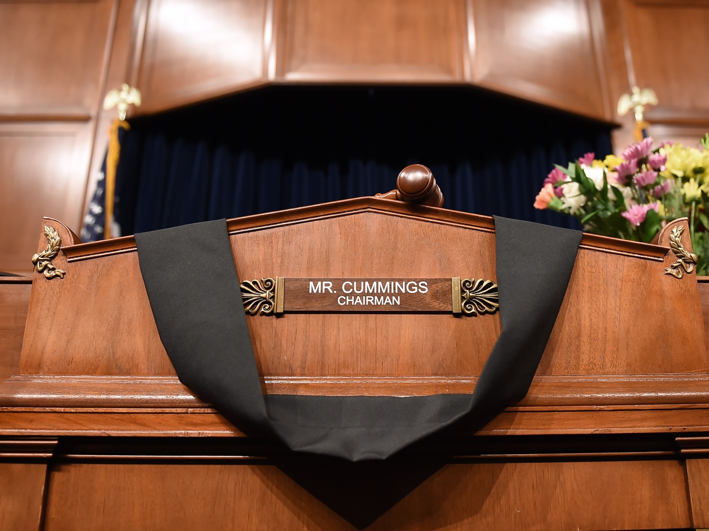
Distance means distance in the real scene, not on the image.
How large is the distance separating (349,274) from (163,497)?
45 cm

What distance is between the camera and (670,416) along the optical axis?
0.90 m

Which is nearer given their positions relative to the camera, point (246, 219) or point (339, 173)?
point (246, 219)

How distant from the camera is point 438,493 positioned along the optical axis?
2.97 ft

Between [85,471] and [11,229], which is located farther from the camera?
[11,229]

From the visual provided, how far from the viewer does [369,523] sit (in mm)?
892

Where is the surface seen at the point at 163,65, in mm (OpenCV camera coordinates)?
(-970, -1020, 3086)

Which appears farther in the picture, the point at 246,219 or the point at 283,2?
the point at 283,2

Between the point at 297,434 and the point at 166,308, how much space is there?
308 mm

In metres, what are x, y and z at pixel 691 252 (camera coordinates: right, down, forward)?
(0.59, -0.02, 1.02)

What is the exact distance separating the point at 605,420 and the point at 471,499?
0.78 ft

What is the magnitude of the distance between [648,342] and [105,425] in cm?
87

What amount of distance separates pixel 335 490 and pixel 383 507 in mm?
78

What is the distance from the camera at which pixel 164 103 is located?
9.81 ft

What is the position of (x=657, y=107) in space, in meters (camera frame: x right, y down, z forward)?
(1.57, -0.82, 3.01)

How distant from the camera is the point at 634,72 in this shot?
3.07 m

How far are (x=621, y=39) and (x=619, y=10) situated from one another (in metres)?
0.19

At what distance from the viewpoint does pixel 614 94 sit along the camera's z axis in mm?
3006

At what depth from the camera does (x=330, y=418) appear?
907 mm

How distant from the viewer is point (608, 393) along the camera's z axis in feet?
3.02

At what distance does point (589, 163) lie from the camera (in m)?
1.64
